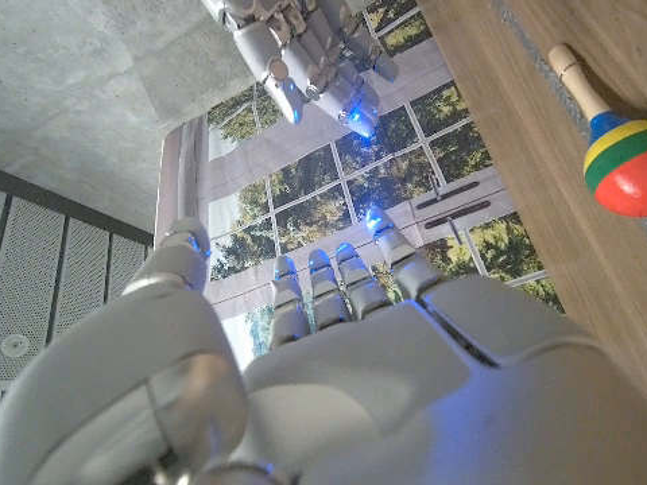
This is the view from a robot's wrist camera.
| the point at (x=577, y=50) camera range | 294 millimeters |
| lens-to-point at (x=20, y=310) distance | 1044 millimeters |
| the point at (x=337, y=108) z-depth | 272 millimeters |
| camera range to the point at (x=336, y=244) | 667 millimeters |
| the point at (x=53, y=193) vs the point at (x=197, y=187) closest | the point at (x=197, y=187) |
| distance camera to the point at (x=271, y=227) | 752 millimeters |
| point-to-point distance the point at (x=20, y=310)–the point at (x=336, y=244) | 1168 millimeters |
| the point at (x=577, y=50) to the point at (x=53, y=193) straight line | 1688 millimeters |
